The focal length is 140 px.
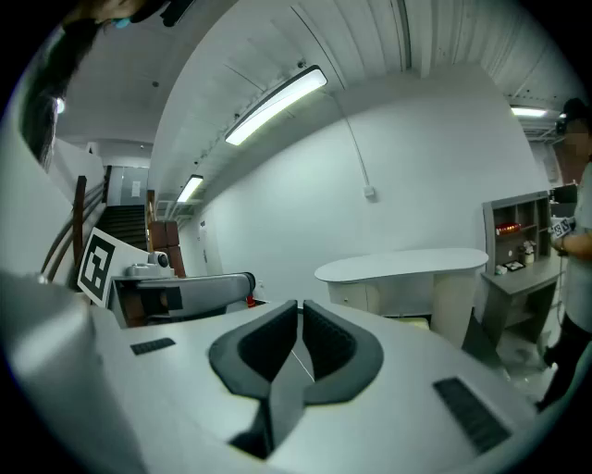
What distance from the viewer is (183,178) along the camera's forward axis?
2329 millimetres

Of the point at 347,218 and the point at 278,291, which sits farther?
the point at 278,291

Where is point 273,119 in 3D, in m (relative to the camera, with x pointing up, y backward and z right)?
(1.546, -1.556, -0.340)

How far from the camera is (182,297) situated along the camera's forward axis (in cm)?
9.3

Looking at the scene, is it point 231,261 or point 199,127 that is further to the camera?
point 231,261

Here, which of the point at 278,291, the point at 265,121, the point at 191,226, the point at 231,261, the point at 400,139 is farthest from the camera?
the point at 191,226

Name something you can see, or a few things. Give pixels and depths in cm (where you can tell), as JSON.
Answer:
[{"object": "table", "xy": [407, 266], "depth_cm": 73.0}, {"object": "stool", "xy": [413, 323]}]

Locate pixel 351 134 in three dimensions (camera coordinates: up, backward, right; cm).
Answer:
(100.4, -117.8, 53.5)

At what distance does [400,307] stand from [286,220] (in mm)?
1559

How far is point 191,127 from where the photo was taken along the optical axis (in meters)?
1.27

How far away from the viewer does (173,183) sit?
93.65 inches

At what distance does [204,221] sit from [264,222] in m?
2.27

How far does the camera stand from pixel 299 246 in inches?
65.14

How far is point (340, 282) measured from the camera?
80.4cm

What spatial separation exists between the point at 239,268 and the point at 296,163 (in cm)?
201.8

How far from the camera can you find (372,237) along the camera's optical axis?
1199 millimetres

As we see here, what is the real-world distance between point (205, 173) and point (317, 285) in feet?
9.86

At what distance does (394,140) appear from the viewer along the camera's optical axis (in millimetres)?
970
